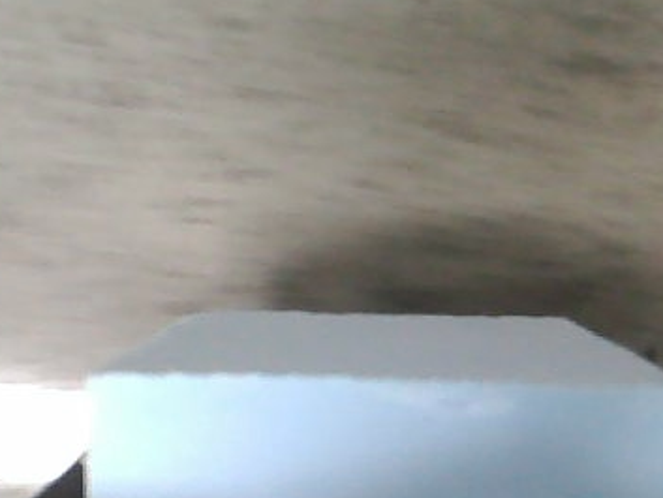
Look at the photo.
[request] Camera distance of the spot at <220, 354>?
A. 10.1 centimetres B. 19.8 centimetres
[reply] A
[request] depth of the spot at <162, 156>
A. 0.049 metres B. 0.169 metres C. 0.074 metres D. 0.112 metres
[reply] B
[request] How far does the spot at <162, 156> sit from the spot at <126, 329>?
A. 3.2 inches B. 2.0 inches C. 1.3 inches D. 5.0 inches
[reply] C
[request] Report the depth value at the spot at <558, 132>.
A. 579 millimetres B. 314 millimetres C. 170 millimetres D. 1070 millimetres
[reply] C
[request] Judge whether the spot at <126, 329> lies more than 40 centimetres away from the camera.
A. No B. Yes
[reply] A
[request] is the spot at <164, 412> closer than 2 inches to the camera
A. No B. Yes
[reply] A
